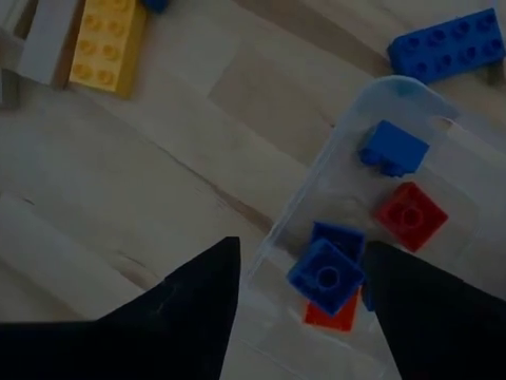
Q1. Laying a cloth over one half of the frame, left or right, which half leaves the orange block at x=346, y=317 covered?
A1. Right

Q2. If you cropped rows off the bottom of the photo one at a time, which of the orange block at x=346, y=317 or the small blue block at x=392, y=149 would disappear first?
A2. The orange block

